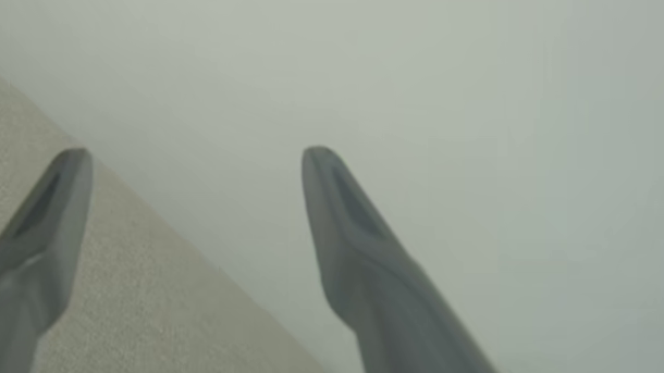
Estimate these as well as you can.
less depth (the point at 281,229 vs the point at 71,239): the point at 71,239
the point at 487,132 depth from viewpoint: 725 millimeters
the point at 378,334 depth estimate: 78 millimeters
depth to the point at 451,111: 700 millimeters
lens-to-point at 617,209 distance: 830 millimeters
